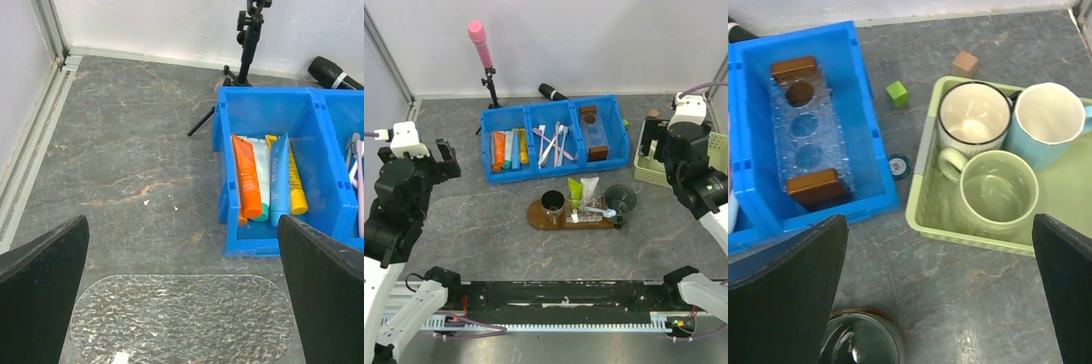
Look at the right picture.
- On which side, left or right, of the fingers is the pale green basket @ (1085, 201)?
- right
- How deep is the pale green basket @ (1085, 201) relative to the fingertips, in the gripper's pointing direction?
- 18.9 centimetres
